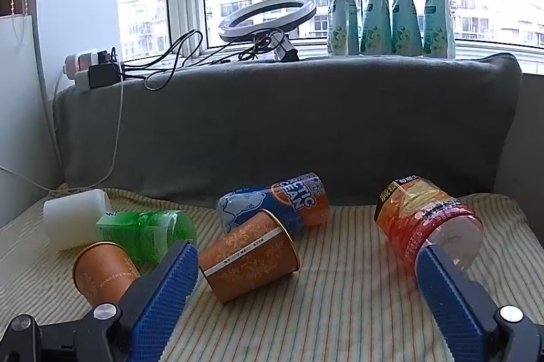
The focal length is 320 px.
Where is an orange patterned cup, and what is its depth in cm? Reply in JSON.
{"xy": [251, 256], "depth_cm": 27.9}
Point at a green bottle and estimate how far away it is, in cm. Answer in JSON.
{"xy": [146, 235], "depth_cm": 30.9}
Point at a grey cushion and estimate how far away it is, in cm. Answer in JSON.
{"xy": [359, 121], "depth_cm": 44.4}
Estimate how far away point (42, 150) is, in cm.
53.4
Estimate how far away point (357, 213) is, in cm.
42.2
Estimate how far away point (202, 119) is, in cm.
47.0
